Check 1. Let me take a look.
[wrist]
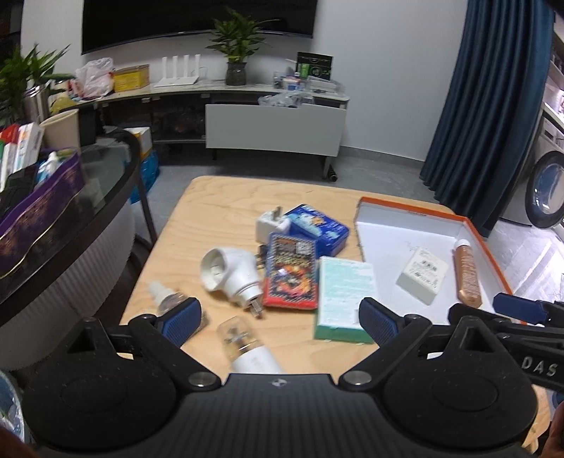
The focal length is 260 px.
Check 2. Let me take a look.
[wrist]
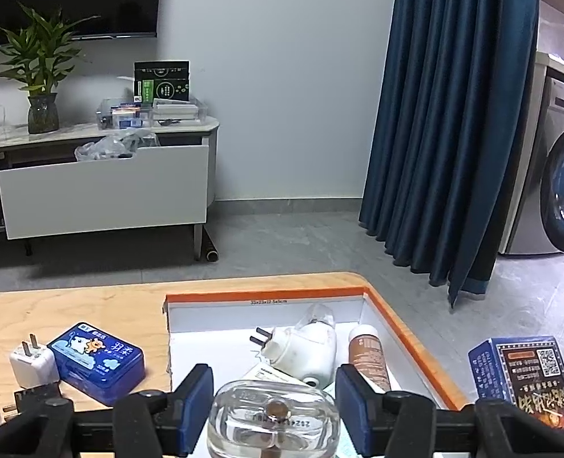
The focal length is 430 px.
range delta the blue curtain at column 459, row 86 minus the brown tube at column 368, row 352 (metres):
0.812
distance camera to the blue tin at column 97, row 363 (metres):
0.345
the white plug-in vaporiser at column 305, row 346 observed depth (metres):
0.368
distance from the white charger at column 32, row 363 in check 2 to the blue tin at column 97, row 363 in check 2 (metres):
0.061
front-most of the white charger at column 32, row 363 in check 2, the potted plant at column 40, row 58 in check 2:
white charger
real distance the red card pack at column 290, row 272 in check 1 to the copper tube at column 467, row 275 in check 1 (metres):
0.281
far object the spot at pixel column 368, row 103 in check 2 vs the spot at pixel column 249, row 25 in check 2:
spot at pixel column 368, row 103 in check 2
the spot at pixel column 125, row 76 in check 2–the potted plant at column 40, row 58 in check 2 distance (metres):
0.382
